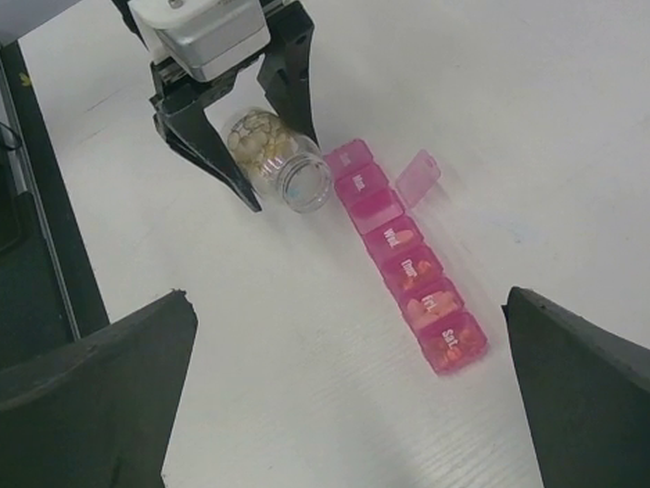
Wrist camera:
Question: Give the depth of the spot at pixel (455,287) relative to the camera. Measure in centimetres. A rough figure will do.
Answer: 38

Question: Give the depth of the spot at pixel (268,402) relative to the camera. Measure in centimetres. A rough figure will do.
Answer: 38

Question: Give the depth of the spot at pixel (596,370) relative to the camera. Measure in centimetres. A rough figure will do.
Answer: 9

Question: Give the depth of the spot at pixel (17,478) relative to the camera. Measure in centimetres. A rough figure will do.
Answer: 7

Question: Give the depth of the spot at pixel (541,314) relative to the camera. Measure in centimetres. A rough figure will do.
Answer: 12

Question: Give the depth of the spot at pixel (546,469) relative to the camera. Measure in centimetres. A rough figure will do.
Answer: 12

